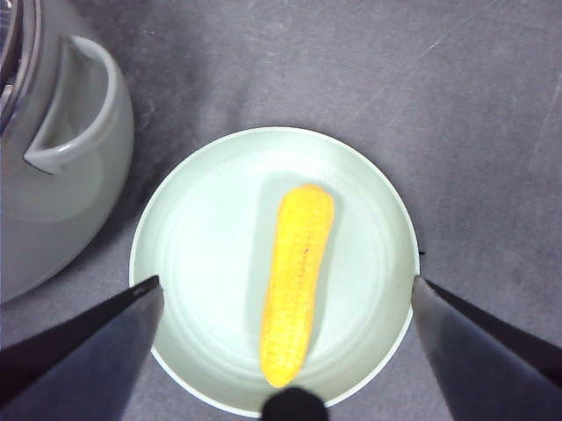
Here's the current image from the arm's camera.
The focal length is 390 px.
The corn seen at (298, 281) lies at roughly 256 mm from the camera.
Going straight from the corn seen at (298, 281) to the plate seen at (203, 220) covers 94 mm.
In this image, the depth of the plate seen at (203, 220) is roughly 304 mm.
The distance between the lens and pixel (283, 126) is 327 mm.
For pixel (517, 55) versus pixel (321, 337), the deeper object is pixel (517, 55).
Between pixel (268, 41) and pixel (54, 260), the object deeper in the scene is pixel (268, 41).
The camera sees pixel (443, 24) at a depth of 347 mm.
The range from the camera to pixel (275, 100) is 334 mm.
